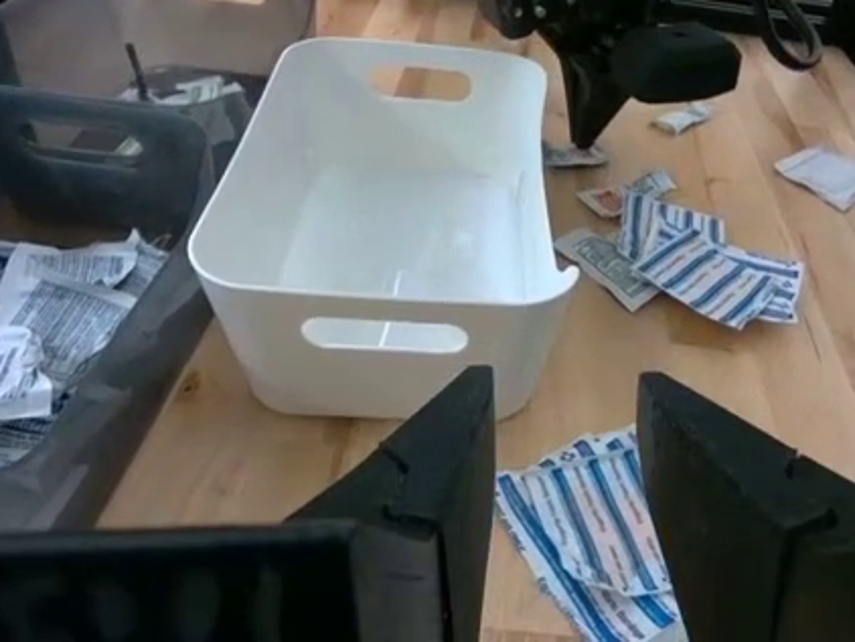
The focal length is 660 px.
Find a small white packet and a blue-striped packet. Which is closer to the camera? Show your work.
Small white packet: pixel (821, 169), depth ≈ 46.3 cm
Blue-striped packet: pixel (708, 280), depth ≈ 35.2 cm
Depths: 35.2 < 46.3
Closer: blue-striped packet
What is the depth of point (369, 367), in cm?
24.7
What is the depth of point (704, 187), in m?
0.43
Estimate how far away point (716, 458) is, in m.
0.07
